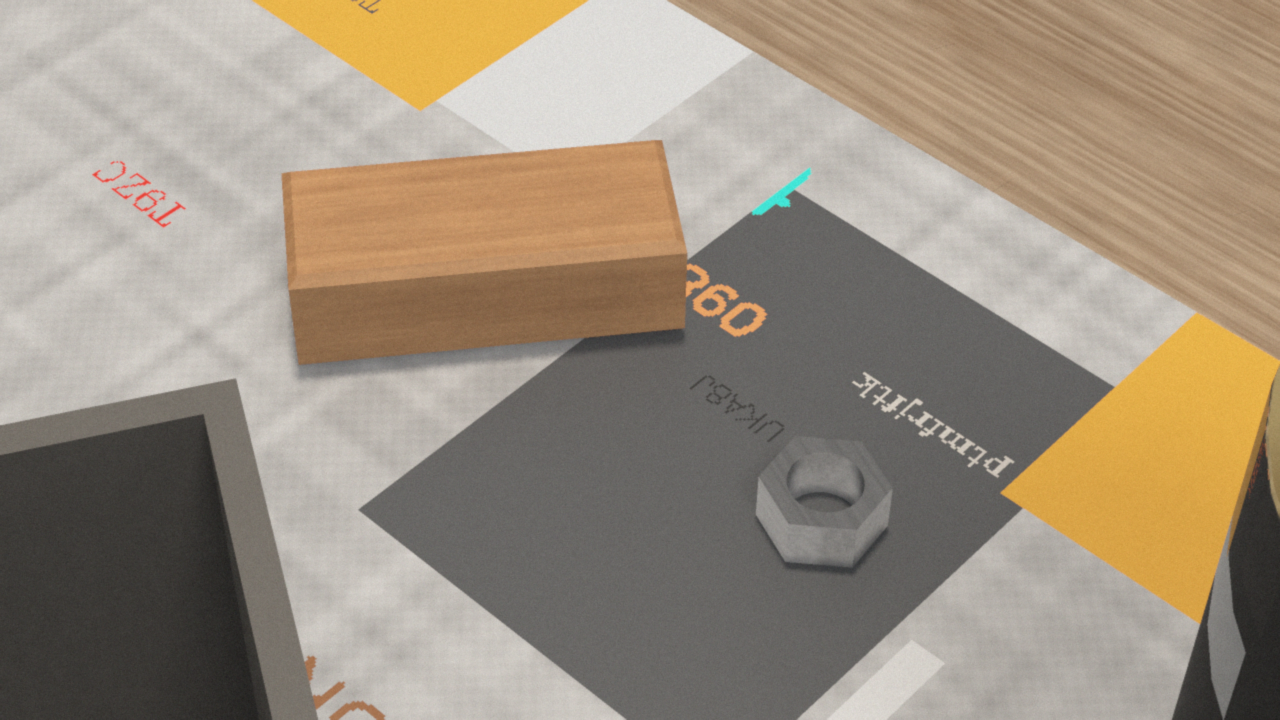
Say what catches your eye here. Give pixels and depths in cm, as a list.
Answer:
- block (483,251): 34.9 cm

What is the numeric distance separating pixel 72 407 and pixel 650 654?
95 mm

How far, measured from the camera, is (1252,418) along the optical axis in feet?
1.158

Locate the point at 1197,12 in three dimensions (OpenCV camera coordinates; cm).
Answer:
(44.1, -27.5, 191.0)

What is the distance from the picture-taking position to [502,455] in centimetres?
34.7

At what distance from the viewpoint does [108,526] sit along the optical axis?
0.259m

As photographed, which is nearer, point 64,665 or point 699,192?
point 64,665

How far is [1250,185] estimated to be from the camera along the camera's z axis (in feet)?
5.815

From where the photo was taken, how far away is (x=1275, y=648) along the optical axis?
208 mm

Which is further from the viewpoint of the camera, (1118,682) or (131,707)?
(1118,682)

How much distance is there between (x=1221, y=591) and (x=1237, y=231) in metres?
1.565

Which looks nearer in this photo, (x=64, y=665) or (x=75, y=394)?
(x=64, y=665)

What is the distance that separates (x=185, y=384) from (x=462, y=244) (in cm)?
4.6

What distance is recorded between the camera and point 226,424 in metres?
0.250

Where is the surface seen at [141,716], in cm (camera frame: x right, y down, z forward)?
(-5.9, 4.2, 28.4)

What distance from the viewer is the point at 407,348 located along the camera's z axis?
1.171ft

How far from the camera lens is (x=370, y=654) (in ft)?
1.058

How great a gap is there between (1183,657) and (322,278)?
13.1 centimetres
